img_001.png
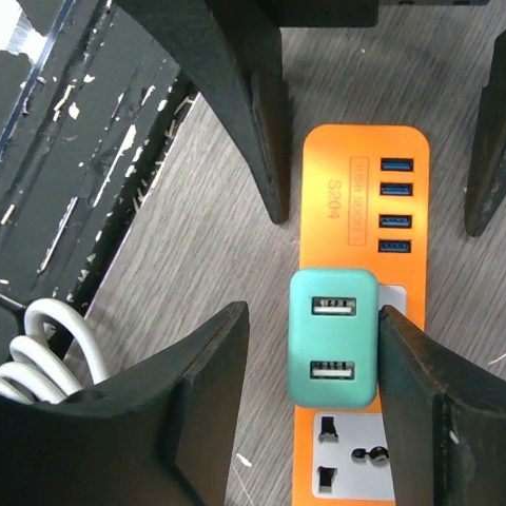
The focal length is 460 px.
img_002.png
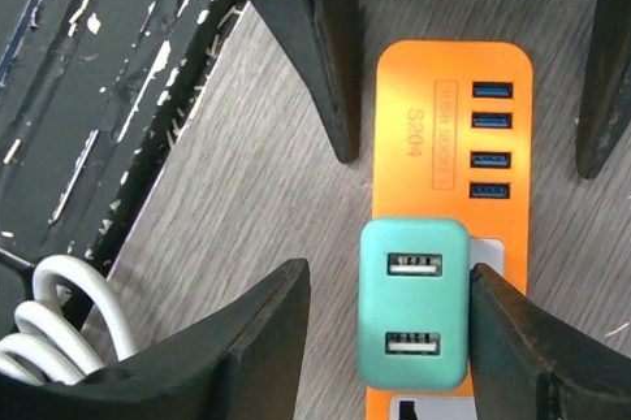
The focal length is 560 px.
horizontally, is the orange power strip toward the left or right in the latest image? right
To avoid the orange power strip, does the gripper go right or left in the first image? left
